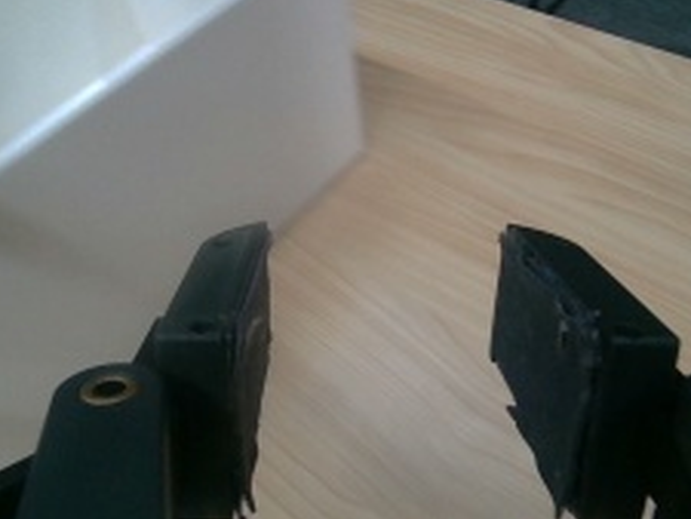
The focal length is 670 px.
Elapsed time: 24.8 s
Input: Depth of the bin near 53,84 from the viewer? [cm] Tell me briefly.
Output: Depth: 44.2 centimeters.
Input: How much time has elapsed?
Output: 24.8 seconds
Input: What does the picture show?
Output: Two black gripper fingers are held open above a light wood-grain surface, with a white box-like object on the left.
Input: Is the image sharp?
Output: No, it's somewhat blurry.
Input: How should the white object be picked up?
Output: Pinch one of its upright walls at the top edge and lift gently.
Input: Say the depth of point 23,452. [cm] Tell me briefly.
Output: Depth: 29.4 centimeters.
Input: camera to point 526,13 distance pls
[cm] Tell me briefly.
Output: Looks like 47.2 centimeters.
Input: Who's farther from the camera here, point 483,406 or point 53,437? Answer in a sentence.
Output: Point 483,406 is further away.
